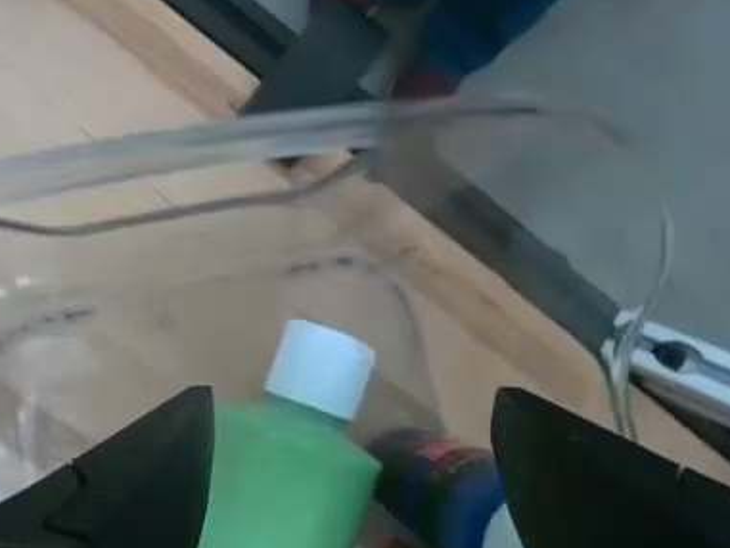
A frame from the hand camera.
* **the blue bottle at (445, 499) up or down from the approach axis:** down
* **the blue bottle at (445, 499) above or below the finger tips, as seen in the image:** below
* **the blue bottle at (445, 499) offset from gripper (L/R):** right 0.9 inches
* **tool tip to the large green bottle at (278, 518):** 2.3 inches
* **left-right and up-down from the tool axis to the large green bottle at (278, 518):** left 0.7 inches, then down 1.9 inches
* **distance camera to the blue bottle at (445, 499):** 6.1 inches
